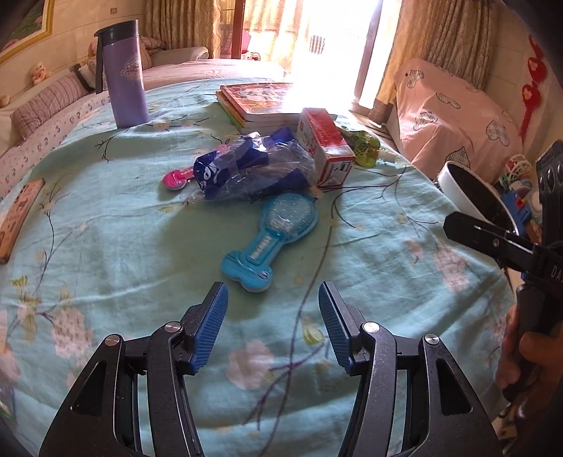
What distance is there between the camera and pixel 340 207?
0.206m

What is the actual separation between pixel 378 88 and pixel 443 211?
206.3cm

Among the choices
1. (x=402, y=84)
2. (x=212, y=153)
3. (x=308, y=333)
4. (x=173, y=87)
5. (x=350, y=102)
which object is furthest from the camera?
(x=350, y=102)

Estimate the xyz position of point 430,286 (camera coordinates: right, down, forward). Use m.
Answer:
(0.146, 0.051, 0.154)

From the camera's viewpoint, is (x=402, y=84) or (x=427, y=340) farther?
(x=402, y=84)

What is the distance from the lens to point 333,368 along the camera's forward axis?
0.369 feet

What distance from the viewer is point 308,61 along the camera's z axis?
8.292ft

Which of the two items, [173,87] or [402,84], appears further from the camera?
[402,84]

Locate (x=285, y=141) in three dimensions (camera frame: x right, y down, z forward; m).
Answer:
(0.013, -0.080, 0.183)

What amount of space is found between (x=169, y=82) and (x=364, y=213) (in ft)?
4.658

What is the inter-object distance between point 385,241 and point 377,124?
2.110 m

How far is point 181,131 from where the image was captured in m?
0.273

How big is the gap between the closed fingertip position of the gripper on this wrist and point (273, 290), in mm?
16

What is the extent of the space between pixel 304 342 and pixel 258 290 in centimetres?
4.6

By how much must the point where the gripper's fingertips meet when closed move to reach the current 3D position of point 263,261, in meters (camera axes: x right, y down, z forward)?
(-0.005, -0.014, 0.020)

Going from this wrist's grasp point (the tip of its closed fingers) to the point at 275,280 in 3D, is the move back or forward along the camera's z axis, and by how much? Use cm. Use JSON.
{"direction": "forward", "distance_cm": 2.0}

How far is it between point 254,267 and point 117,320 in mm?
108

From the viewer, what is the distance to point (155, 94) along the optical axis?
0.405 metres

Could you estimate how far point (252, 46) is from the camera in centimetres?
254.3

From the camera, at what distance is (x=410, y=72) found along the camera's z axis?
1127mm

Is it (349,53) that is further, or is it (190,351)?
(349,53)

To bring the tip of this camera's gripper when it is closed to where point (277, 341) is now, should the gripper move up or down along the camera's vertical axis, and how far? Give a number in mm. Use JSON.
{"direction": "down", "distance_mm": 34}

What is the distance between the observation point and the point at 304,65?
2.592 meters

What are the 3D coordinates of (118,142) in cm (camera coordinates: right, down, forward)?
(-22.1, -12.8, 23.8)

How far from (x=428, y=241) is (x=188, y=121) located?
1.203 feet

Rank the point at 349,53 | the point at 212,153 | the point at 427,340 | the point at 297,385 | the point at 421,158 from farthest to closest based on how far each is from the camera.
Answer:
the point at 349,53
the point at 421,158
the point at 212,153
the point at 297,385
the point at 427,340

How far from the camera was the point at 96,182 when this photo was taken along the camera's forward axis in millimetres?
199
